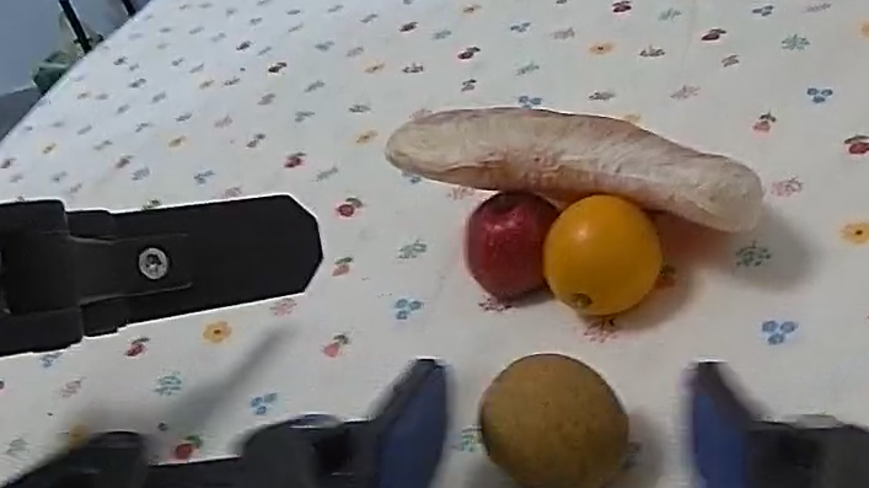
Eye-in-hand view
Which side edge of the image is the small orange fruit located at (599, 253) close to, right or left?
Right
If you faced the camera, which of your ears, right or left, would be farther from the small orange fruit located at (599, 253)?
Right
